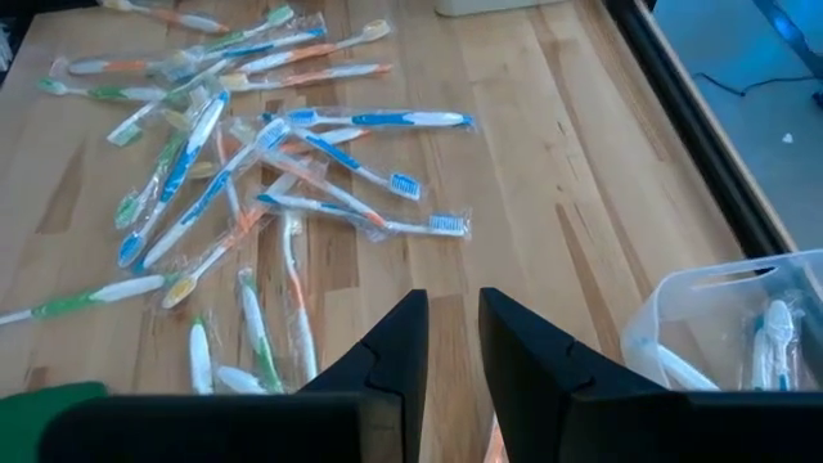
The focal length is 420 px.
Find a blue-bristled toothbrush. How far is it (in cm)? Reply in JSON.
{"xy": [133, 245], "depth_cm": 36.2}
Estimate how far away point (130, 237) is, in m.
0.36
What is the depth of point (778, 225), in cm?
33.9
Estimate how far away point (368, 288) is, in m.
0.34
